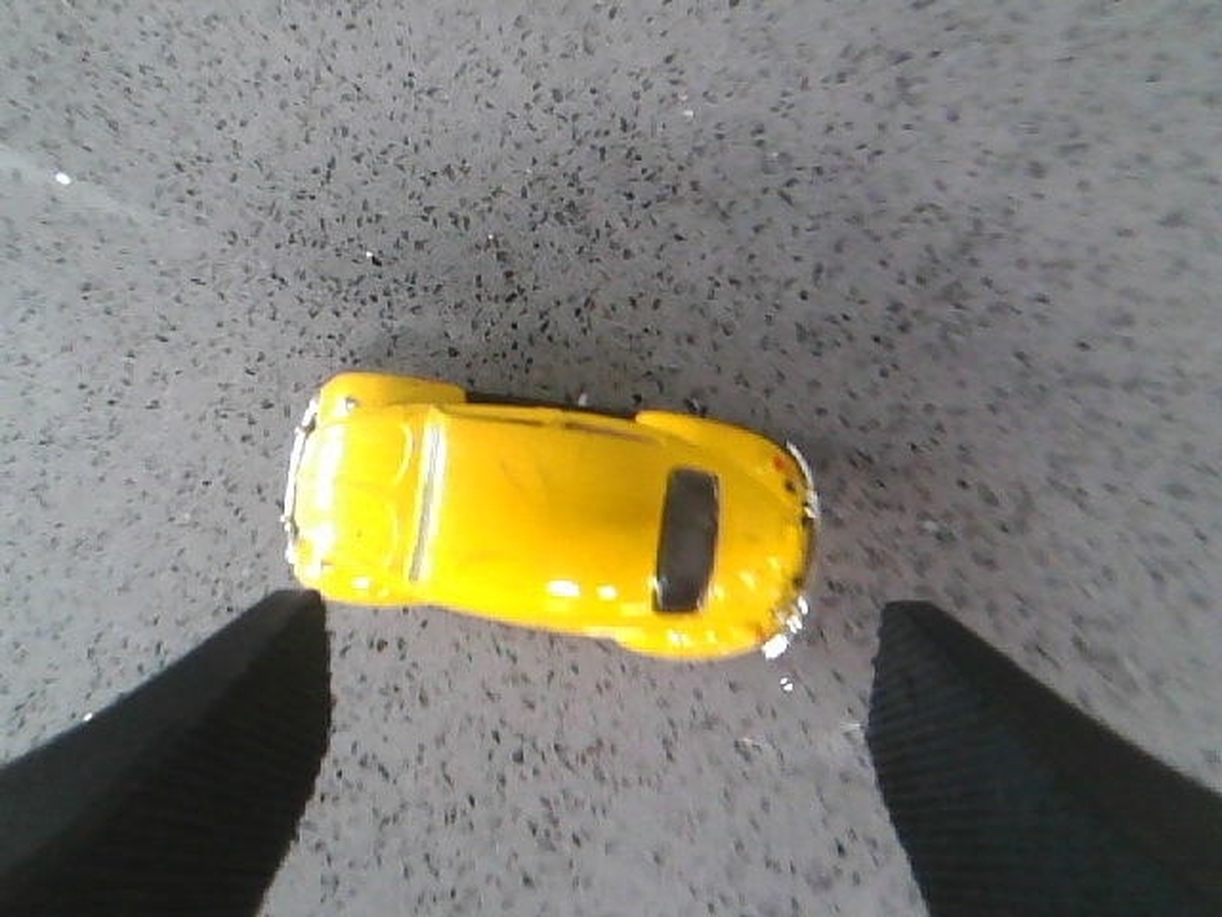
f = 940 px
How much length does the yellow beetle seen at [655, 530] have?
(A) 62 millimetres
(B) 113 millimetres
(B)
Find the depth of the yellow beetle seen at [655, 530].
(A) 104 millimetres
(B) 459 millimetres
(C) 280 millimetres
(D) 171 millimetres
(D)
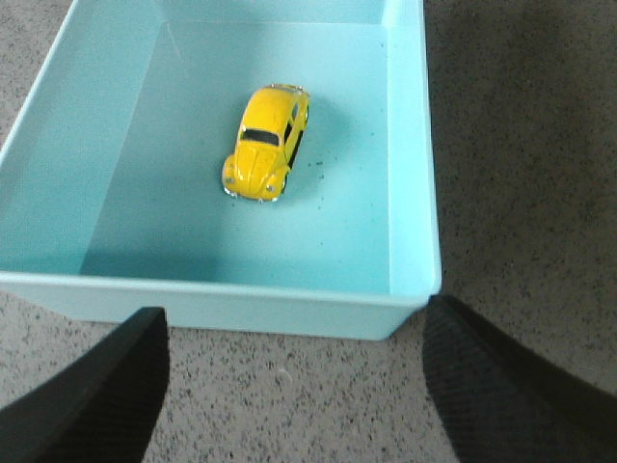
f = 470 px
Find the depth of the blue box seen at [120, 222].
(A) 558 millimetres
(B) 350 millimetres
(B)
